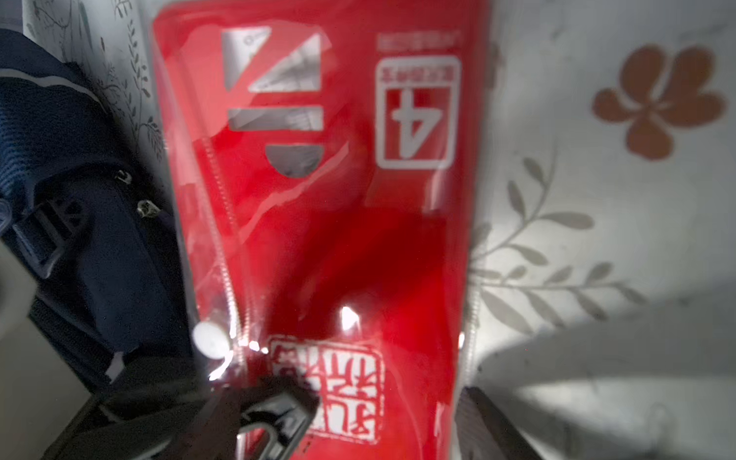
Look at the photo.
Give me the depth of the red packet @ (329, 210). (in inches) Format: JSON
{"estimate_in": 3.5}
depth from camera for the spot at pixel (82, 132)
(in inches) Format: JSON
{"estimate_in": 7.7}
From where this photo was taken, how far away is the spot at pixel (297, 61) in inches? Format: JSON
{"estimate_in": 3.1}
